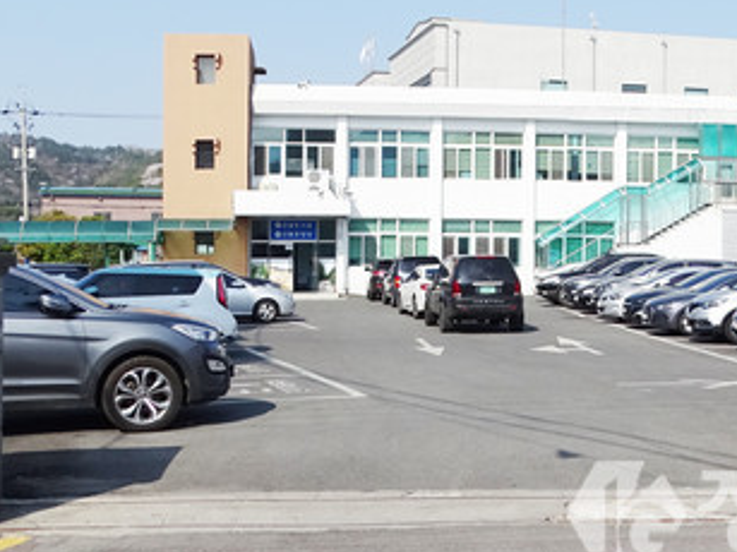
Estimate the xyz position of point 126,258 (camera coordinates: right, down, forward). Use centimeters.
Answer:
(-1084, -81, 5717)

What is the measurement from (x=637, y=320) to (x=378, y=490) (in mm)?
20670

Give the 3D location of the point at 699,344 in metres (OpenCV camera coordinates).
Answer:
(6.59, 1.36, 25.04)

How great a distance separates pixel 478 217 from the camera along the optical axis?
5160 centimetres

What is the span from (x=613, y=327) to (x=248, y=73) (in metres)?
23.7

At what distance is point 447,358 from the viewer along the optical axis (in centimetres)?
2193

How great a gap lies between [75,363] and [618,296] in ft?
66.8

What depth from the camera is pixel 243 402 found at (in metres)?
15.6

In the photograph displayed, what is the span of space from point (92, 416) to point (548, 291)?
1107 inches

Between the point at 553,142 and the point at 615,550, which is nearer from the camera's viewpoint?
the point at 615,550

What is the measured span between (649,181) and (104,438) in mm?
42913

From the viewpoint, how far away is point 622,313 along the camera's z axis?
30158mm

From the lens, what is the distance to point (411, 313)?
116 ft

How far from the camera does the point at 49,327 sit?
42.4 ft

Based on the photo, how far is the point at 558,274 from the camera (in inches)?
1613

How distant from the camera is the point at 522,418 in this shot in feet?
44.4

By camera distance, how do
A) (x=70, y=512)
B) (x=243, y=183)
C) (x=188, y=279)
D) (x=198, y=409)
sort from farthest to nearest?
(x=243, y=183) > (x=188, y=279) > (x=198, y=409) > (x=70, y=512)

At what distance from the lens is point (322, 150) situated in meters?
50.9

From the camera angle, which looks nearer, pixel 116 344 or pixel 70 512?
pixel 70 512

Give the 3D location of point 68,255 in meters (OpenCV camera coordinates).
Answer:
(-13.50, -0.92, 57.64)

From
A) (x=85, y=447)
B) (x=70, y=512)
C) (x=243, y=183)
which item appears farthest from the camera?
(x=243, y=183)

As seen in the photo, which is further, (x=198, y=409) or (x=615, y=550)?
(x=198, y=409)

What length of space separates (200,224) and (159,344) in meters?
35.6
